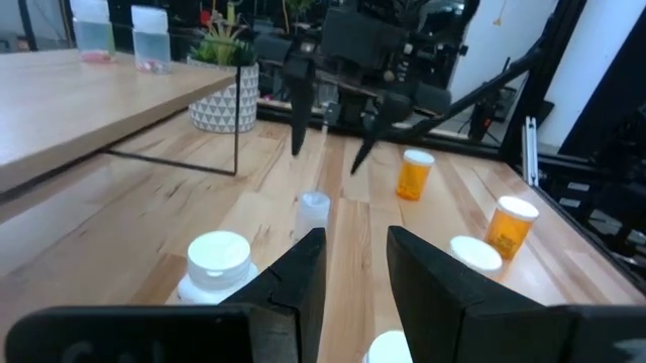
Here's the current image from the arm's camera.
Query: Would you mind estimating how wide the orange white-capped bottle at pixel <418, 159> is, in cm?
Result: Roughly 3.9 centimeters.
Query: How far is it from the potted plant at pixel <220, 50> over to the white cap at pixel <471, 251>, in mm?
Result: Estimated: 523 millimeters.
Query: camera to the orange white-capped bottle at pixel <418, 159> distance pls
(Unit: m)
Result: About 0.471 meters.
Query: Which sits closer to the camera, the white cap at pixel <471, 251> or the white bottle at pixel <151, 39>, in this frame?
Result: The white cap, it seems.
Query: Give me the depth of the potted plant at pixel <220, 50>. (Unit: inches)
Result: About 22.7 inches.
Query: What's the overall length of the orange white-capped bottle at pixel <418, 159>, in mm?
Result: around 73 millimeters
